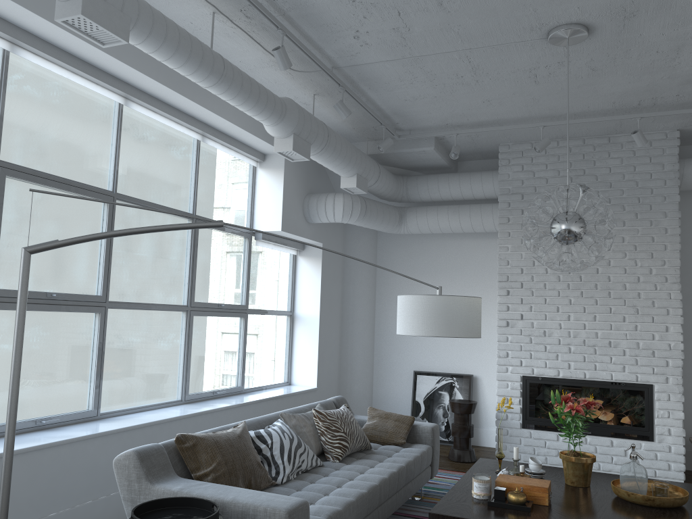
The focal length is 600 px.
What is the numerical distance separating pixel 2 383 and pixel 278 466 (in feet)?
54.4

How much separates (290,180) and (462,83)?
200 cm

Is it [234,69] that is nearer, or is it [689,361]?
[234,69]

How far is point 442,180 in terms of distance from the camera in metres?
6.60

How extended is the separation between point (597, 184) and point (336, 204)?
8.44 feet

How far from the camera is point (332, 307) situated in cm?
687

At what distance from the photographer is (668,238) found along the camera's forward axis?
556cm

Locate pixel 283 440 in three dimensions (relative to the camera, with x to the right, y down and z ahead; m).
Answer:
(-0.38, 1.08, 3.60)

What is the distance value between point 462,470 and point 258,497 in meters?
3.31

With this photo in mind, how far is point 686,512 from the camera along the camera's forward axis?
3098 millimetres

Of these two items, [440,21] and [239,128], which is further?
[239,128]

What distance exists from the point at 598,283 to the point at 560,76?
7.18ft

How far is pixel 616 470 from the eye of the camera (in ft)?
18.1

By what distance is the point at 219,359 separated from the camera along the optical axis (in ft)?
123

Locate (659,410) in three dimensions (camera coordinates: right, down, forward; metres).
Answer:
(2.85, 1.37, 5.45)

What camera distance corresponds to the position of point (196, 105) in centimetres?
462

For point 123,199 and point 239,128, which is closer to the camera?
point 123,199

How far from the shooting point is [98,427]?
3813mm

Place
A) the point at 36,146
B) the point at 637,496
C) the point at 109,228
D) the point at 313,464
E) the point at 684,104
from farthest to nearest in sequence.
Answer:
1. the point at 36,146
2. the point at 684,104
3. the point at 109,228
4. the point at 313,464
5. the point at 637,496

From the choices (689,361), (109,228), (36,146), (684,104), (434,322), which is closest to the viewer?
(434,322)

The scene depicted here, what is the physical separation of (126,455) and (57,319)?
719 inches

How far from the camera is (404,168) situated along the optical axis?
690 centimetres

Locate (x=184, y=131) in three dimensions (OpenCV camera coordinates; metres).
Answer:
(-1.32, -1.05, 4.90)
